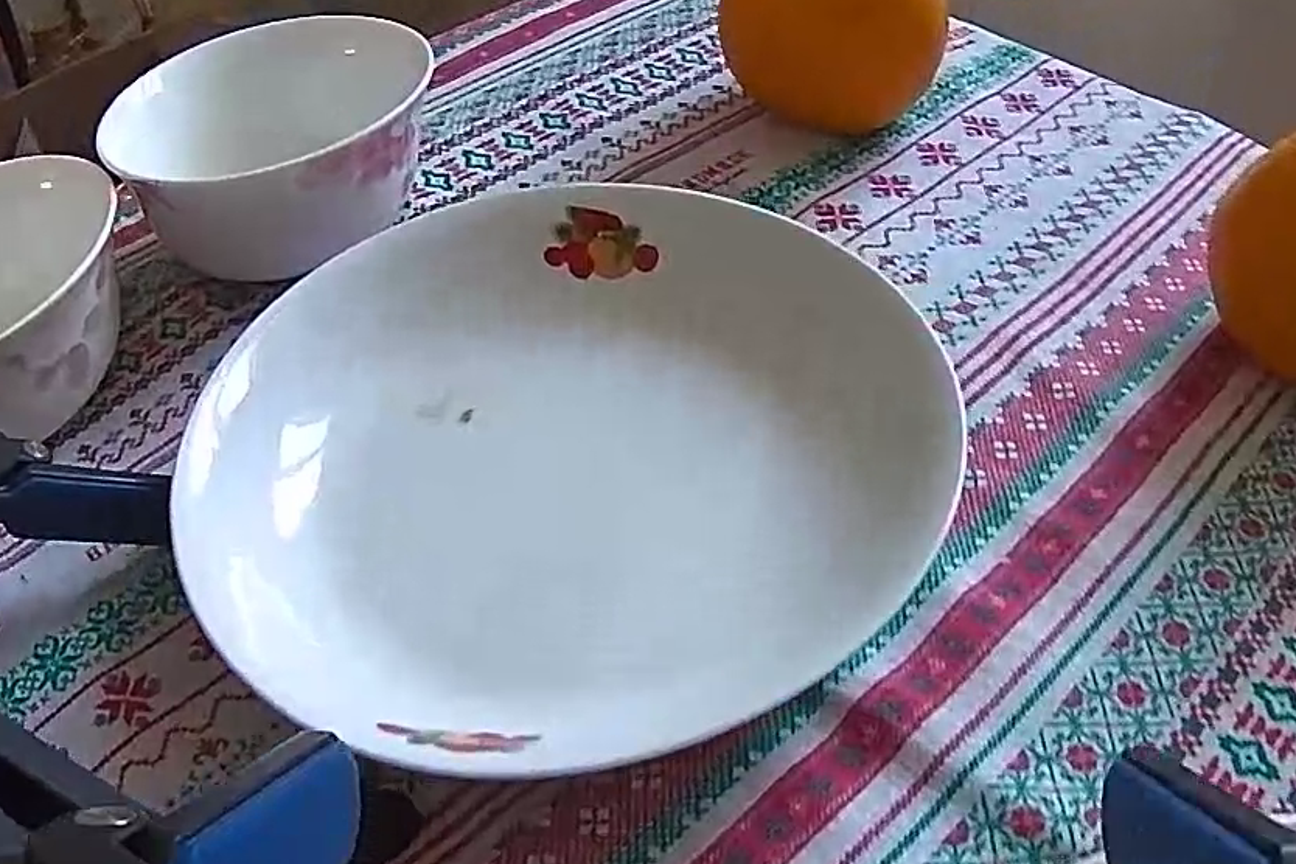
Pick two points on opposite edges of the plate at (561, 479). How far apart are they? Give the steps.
Actual size ≈ 17.6 cm
Opposite edges: (171, 513), (962, 448)
Apparent size = √((962 − 171)² + (513 − 448)²) = 794 px
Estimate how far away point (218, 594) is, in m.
0.228
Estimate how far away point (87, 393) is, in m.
0.296
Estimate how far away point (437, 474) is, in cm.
28.6
